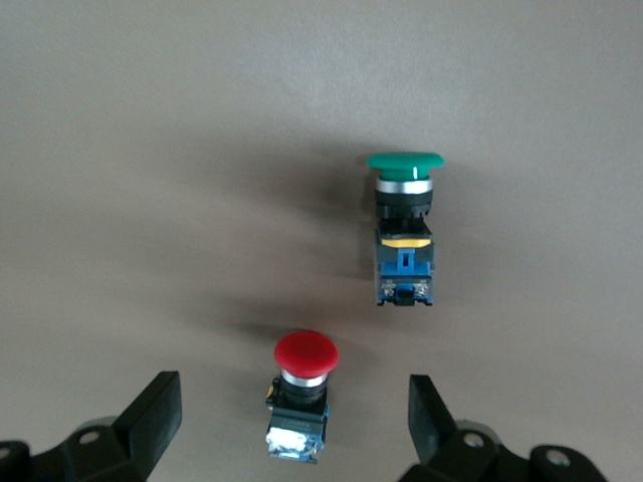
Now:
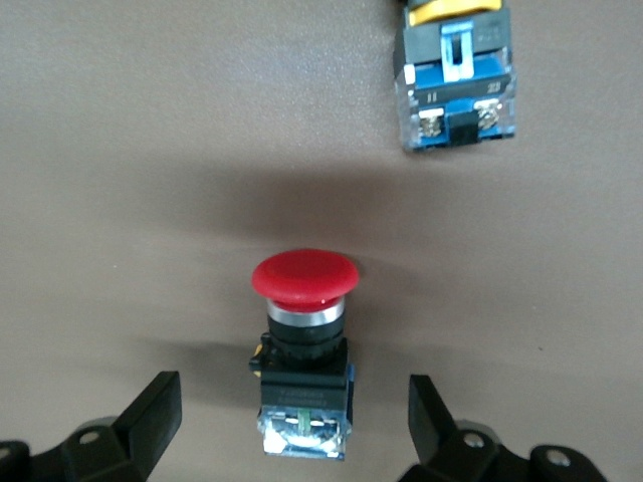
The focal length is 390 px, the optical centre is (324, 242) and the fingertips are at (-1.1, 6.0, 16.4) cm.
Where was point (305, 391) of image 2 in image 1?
[299, 422]
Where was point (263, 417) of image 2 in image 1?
[270, 434]
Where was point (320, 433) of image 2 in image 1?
[305, 446]
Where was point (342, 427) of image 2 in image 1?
[318, 444]
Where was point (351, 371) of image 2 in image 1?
[327, 410]
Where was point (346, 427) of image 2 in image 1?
[320, 444]
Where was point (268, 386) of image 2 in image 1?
[276, 416]
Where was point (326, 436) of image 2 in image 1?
[307, 448]
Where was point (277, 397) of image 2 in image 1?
[281, 423]
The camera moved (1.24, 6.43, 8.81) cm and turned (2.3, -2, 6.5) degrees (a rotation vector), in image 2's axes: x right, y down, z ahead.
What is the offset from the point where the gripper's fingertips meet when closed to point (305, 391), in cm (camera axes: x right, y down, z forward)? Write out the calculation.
Match in image 1: (299, 422)
Lens distortion: small
Corrected for the turn = (299, 422) rotated by (-2.3, 2, -6.5) degrees = (334, 442)
Parallax in y = 442 - 391 = 51 px
Pixels from centre = 442 - 242 = 200 px
Depth = (focal length * move down - pixels from centre * move ahead) / parallax = (390 * 6.43 - 200 * 8.81) / 51 = (2507.7 - 1762) / 51 = 745.7 / 51 = 14.6 cm
Right of the camera = (x - centre x) * depth / focal length = (305 - 324) * 14.6 / 390 = -0.7 cm
Down from the camera = (y - centre y) * depth / focal length = (391 - 242) * 14.6 / 390 = 5.6 cm
From the fingertips = (right, down, depth) - fingertips = (-0.7, 5.6, 14.6) - (-1.1, 6.0, 16.4) = (0.4, -0.4, -1.8) cm
Is that point where the fingertips would close? yes
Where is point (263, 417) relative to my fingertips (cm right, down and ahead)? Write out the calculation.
Match in image 1: (270, 434)
Lens distortion: small
Corrected for the turn = (270, 434) rotated by (-2.3, 2, -6.5) degrees = (306, 457)
Parallax in x = 306 - 263 = 43 px
Pixels from centre = 306 - 324 = -18 px
Depth = (focal length * move right - pixels from centre * move ahead) / parallax = (390 * 1.24 - (-18) * 8.81) / 43 = (483.6 - (-158.58)) / 43 = 642.18 / 43 = 14.9 cm
Right of the camera = (x - centre x) * depth / focal length = (263 - 324) * 14.9 / 390 = -2.3 cm
Down from the camera = (y - centre y) * depth / focal length = (417 - 242) * 14.9 / 390 = 6.7 cm
From the fingertips = (right, down, depth) - fingertips = (-2.3, 6.7, 14.9) - (-1.1, 6.0, 16.4) = (-1.2, 0.7, -1.5) cm
Is that point where the fingertips would close? yes
